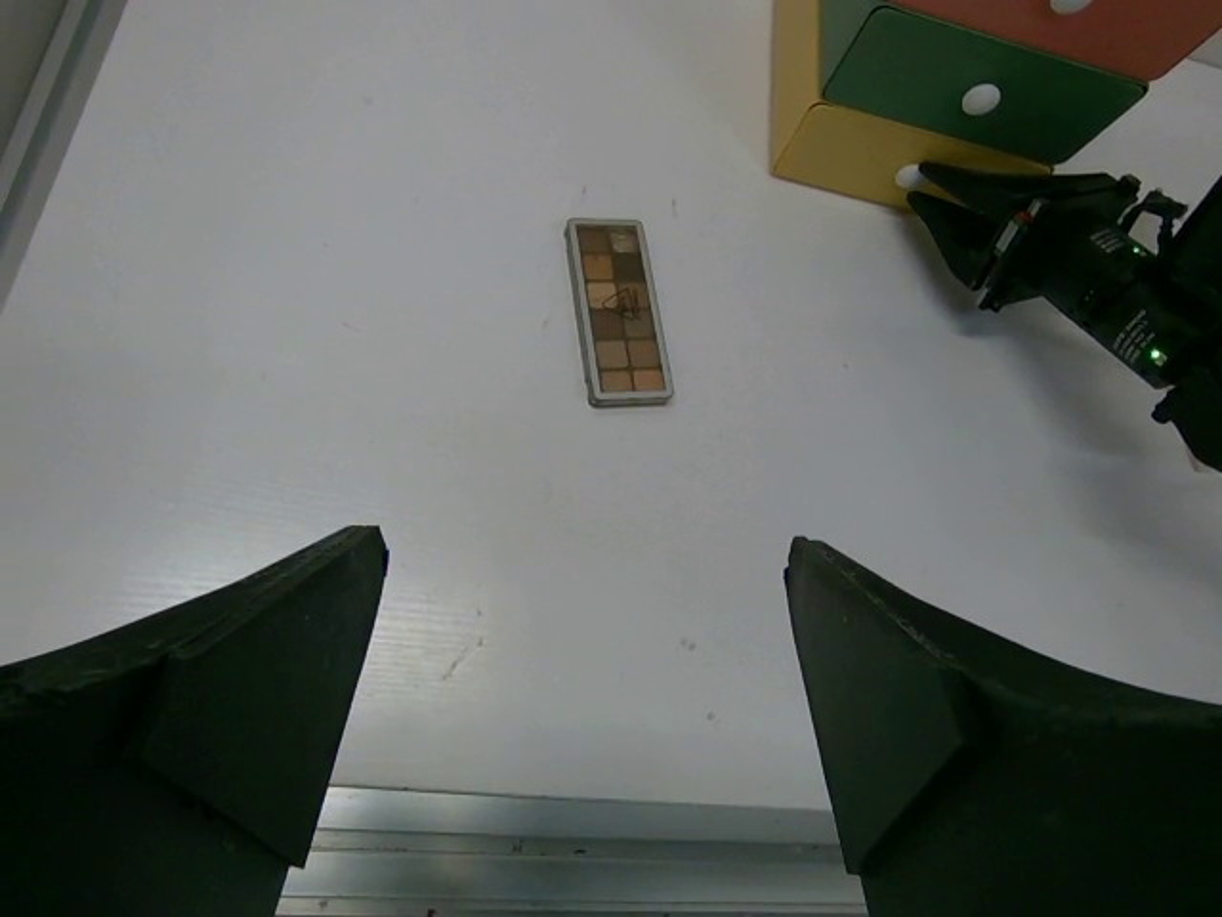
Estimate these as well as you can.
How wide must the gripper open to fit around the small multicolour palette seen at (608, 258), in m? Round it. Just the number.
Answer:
0.05
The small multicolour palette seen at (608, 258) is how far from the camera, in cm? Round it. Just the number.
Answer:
49
